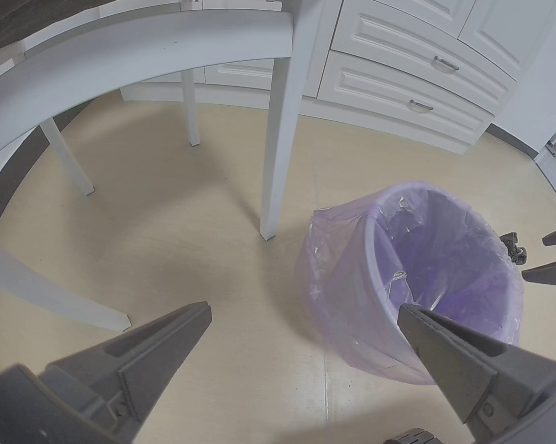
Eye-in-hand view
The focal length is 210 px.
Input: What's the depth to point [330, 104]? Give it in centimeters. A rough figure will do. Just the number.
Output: 68
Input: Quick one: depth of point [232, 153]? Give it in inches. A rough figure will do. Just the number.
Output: 23
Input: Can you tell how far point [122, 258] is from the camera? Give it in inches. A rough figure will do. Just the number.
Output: 15
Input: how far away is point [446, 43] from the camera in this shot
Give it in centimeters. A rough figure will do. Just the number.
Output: 39
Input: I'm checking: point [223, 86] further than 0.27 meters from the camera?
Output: yes
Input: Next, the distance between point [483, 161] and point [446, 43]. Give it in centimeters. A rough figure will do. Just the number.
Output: 77
